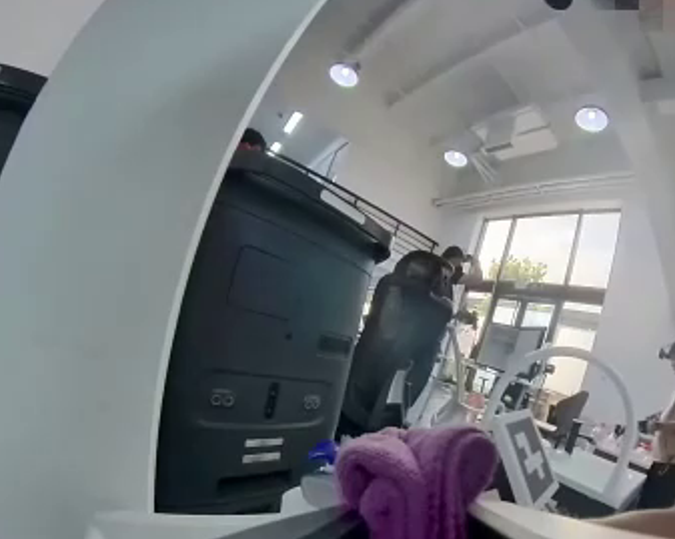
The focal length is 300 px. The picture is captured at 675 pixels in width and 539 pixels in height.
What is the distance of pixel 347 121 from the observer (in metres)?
6.202

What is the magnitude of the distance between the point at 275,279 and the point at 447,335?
3.339 feet

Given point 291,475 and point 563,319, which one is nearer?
point 291,475

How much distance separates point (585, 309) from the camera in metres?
4.106

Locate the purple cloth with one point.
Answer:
(417, 537)

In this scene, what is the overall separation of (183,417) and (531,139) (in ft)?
21.234

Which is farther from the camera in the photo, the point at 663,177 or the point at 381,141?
the point at 381,141

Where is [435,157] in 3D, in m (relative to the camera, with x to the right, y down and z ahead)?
(2.160, -2.701, 6.972)

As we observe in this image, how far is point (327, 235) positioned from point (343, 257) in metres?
0.074

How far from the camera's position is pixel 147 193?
28.7cm

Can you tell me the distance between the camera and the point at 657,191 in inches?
58.13

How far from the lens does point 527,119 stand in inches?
184.16

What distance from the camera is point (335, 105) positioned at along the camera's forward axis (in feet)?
19.831

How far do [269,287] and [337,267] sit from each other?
0.599ft

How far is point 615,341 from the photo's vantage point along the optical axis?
3279mm

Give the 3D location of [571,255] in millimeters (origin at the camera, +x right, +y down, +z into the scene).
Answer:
(4247, -509, 4694)

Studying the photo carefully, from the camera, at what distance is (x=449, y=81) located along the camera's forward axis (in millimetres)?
5114

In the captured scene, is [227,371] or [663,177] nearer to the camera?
[227,371]
